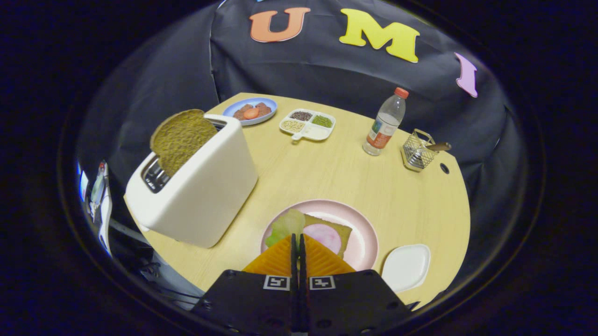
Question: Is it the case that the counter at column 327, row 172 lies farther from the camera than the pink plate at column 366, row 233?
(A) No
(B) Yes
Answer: B

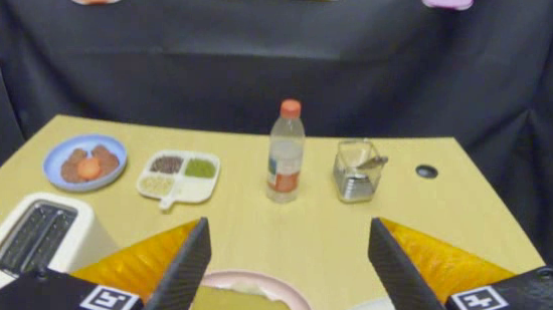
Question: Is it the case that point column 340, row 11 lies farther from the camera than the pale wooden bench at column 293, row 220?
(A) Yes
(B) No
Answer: A

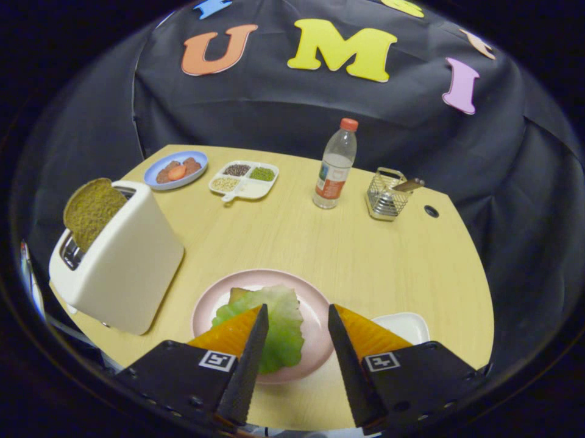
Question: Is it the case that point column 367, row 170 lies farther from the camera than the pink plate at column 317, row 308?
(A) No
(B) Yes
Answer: B

